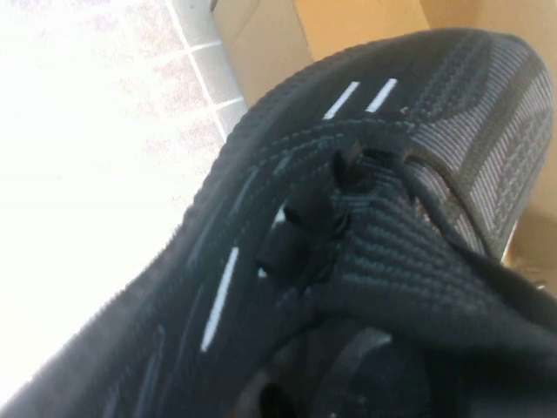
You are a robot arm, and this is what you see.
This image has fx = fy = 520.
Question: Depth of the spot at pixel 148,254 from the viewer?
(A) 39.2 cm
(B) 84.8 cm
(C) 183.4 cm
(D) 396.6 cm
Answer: A

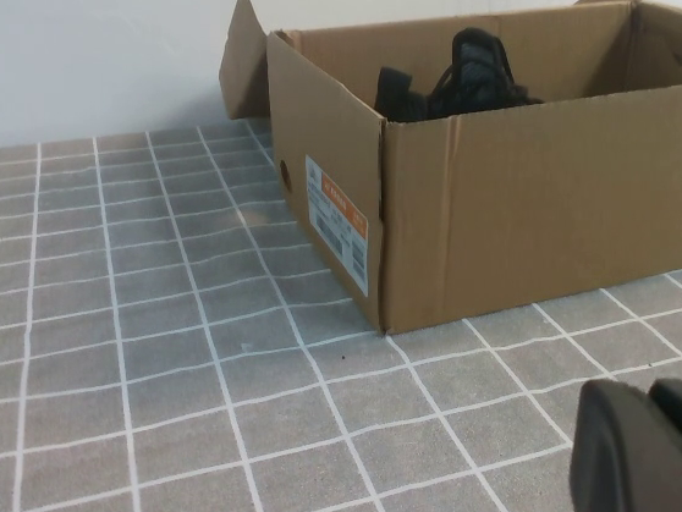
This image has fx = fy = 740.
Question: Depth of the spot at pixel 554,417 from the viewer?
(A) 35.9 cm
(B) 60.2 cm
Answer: A

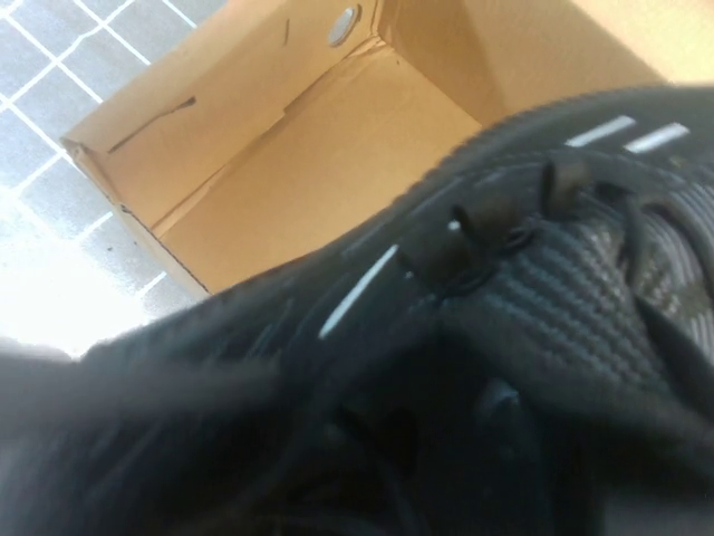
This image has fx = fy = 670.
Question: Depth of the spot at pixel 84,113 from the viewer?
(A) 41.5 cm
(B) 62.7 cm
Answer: A

